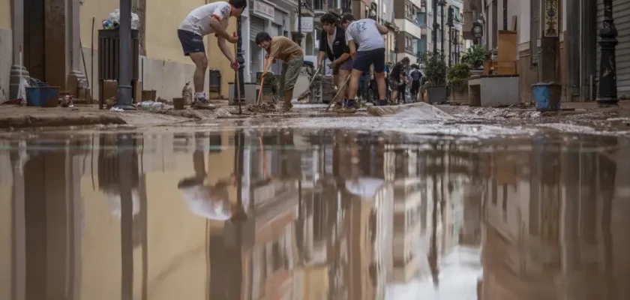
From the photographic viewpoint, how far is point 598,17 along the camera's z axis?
55.6ft

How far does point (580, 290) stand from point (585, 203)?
1.13 m

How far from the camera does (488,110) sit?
13711 millimetres

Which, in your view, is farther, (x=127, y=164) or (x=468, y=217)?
(x=127, y=164)

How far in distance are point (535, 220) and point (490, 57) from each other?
2755cm

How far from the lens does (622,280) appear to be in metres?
1.62

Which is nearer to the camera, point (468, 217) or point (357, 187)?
point (468, 217)

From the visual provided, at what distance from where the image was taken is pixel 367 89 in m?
23.3

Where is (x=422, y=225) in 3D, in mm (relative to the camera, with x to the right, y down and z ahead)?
(263, 185, 2215)

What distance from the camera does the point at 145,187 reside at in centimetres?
310

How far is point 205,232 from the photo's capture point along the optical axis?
210 cm

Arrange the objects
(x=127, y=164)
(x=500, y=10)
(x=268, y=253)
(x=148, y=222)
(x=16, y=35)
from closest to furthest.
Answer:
(x=268, y=253) → (x=148, y=222) → (x=127, y=164) → (x=16, y=35) → (x=500, y=10)

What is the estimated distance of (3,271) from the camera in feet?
5.59

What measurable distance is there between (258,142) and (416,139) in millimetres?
1023

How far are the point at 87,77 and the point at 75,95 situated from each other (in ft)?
3.45

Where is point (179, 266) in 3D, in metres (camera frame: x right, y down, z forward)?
(-0.26, 0.23, 1.75)

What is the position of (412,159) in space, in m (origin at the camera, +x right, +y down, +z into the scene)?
(0.45, 0.04, 4.20)

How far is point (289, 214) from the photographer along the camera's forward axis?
2436 mm

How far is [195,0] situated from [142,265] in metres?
26.3

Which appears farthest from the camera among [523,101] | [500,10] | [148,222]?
[500,10]

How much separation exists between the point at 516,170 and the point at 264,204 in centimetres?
135

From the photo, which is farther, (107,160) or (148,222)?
(107,160)

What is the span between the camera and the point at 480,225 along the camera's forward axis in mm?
2230
